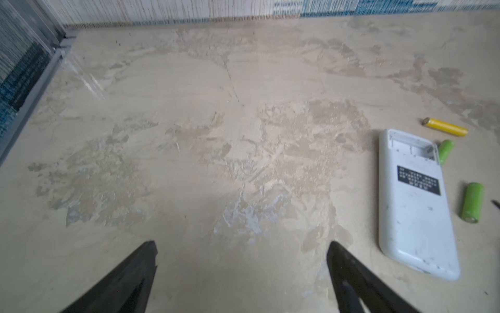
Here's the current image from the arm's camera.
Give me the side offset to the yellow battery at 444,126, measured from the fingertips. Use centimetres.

25.5 cm to the right

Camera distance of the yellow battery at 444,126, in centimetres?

approx. 21.6 cm

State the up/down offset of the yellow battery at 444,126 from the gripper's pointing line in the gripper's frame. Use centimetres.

1.6 cm up

